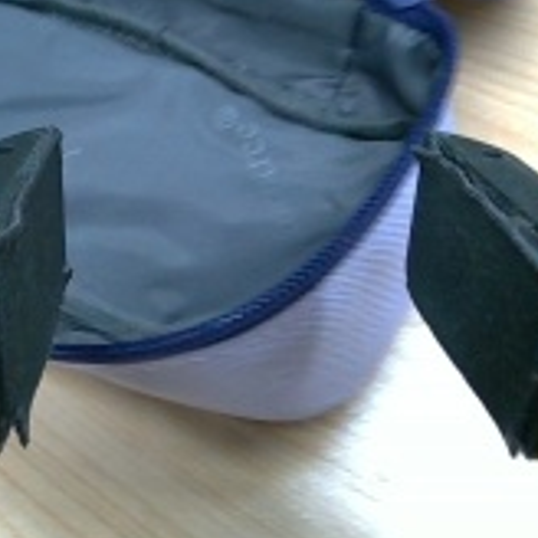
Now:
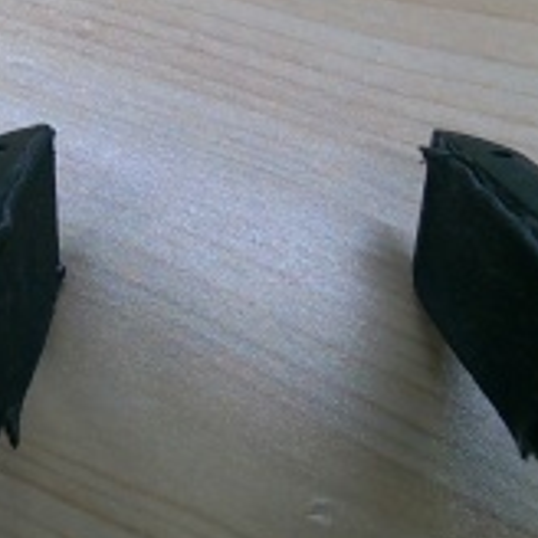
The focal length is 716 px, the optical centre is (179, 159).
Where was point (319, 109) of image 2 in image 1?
out of view
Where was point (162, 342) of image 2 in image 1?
out of view
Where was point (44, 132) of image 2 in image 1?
on the gripper
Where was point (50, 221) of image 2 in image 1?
on the gripper
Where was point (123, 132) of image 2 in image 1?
out of view
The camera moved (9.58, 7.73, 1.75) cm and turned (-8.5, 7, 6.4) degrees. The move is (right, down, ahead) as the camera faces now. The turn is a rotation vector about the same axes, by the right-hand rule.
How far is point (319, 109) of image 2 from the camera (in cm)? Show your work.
Match in image 1: out of view, so can't triangulate
Depth by eye ≈ 12.1 cm
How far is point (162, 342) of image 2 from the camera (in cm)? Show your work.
Match in image 1: out of view, so can't triangulate
Depth by eye ≈ 10.2 cm
